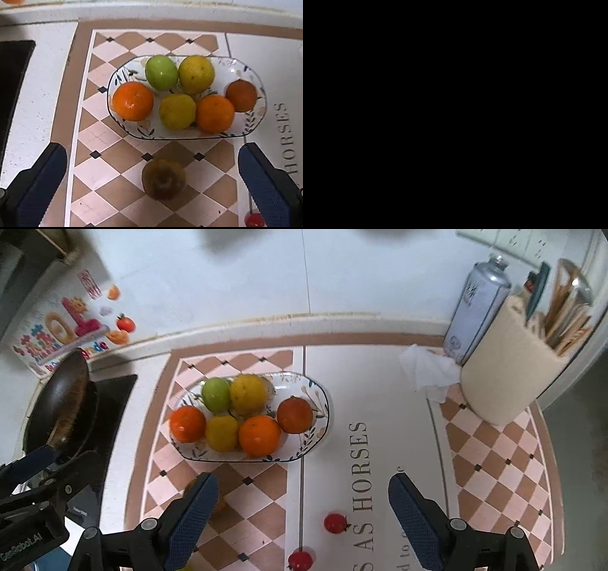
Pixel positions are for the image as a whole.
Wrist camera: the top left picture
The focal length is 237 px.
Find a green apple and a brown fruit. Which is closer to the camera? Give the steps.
Green apple: at (161, 72), depth ≈ 37.9 cm
Brown fruit: at (163, 179), depth ≈ 29.0 cm
Compare the depths: 29.0 < 37.9
Closer: brown fruit
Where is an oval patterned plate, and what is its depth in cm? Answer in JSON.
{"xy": [256, 119], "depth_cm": 37.1}
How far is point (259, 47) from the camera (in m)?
0.484
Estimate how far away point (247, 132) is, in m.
0.355
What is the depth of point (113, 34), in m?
0.492
